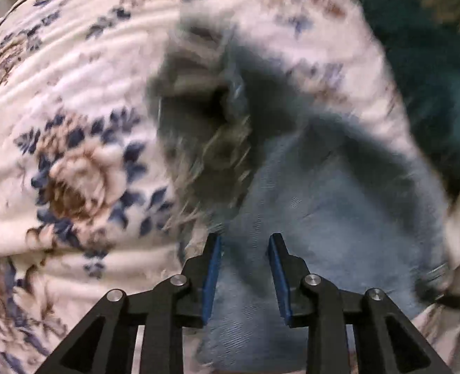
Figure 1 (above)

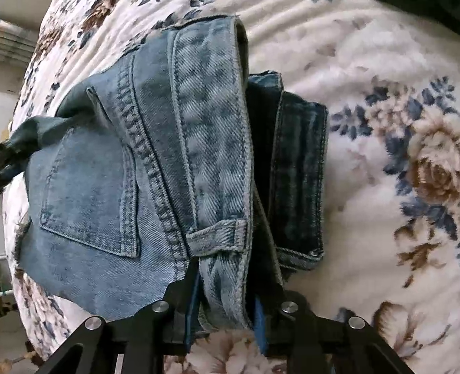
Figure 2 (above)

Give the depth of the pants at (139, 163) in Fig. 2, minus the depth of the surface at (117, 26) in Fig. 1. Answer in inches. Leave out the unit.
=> -4.0
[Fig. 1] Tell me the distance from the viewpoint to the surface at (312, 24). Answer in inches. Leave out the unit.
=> 12.6
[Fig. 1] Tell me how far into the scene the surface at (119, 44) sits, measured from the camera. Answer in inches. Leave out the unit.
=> 8.6
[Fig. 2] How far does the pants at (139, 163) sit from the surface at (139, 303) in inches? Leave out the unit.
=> 3.1
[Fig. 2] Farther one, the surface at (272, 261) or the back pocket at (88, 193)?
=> back pocket at (88, 193)
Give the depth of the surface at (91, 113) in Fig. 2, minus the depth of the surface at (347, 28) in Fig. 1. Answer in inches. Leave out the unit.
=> -7.6
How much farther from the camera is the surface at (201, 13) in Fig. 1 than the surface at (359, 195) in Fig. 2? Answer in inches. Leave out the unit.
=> 3.6
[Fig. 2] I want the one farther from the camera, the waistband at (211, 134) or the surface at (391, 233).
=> surface at (391, 233)
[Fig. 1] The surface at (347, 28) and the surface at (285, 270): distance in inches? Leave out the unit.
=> 22.1
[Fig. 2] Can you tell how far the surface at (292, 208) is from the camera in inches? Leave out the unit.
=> 4.6
